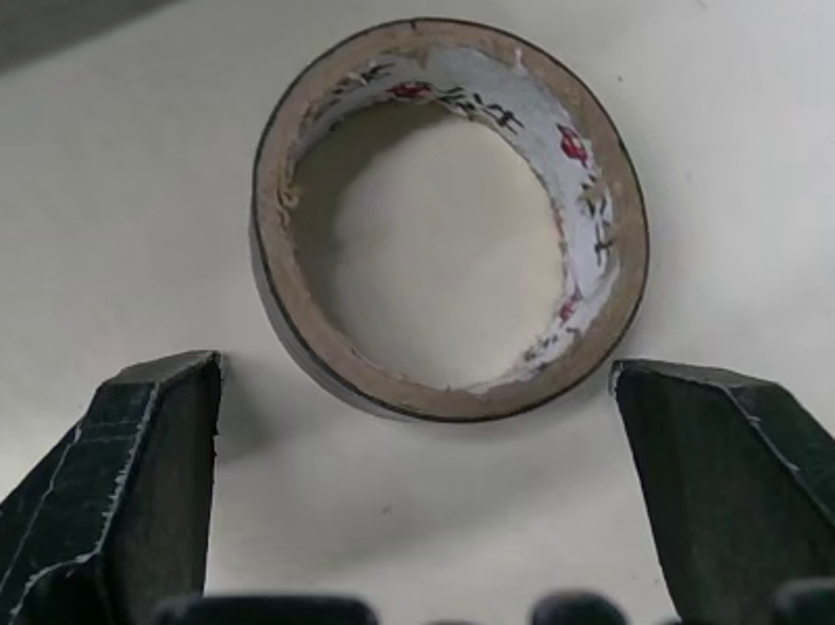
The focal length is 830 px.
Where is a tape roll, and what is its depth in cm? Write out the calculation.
Location: (488, 76)
Edge pixels: (449, 21), (449, 421)
Size in the image = 421 - 21 = 400 px
Real size ≈ 5.2 cm
Distance = focal length × real size / size in the image = 830 × 5.2 / 400 = 10.8 cm
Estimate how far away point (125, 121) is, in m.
0.112
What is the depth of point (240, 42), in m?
0.115
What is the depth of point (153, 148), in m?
0.112
